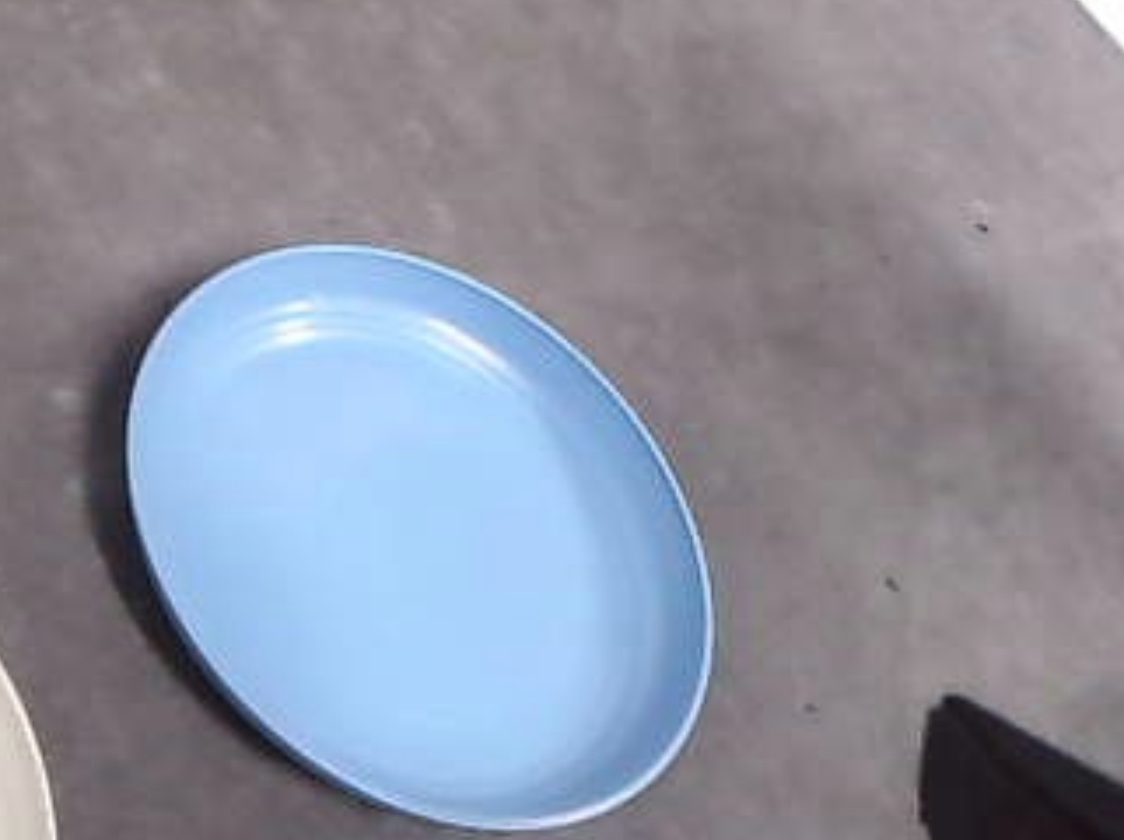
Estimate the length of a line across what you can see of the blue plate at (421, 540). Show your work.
True size ≈ 19.7 cm
Edge pixels: (182, 304), (652, 774)
Size in the image = sqrt((652 - 182)^2 + (774 - 304)^2) = 665 px
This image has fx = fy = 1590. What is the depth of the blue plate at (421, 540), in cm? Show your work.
Distance = focal length * true size / size in the image = 1590 * 19.7 / 665 = 47.1 cm
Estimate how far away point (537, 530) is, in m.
0.523
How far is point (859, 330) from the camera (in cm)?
68.5
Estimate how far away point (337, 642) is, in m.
0.461
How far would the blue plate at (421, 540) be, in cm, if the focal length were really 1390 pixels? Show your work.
Distance = focal length * true size / size in the image = 1390 * 19.7 / 665 = 41.2 cm
